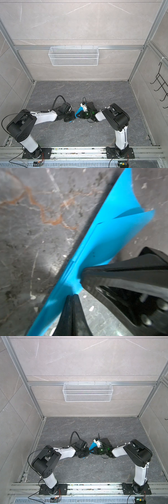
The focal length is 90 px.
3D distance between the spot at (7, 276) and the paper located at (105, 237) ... 10 centimeters.
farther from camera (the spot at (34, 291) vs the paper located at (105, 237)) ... The paper located at (105, 237).
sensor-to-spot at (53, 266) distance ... 8 centimeters.
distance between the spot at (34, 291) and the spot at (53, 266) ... 2 centimeters.
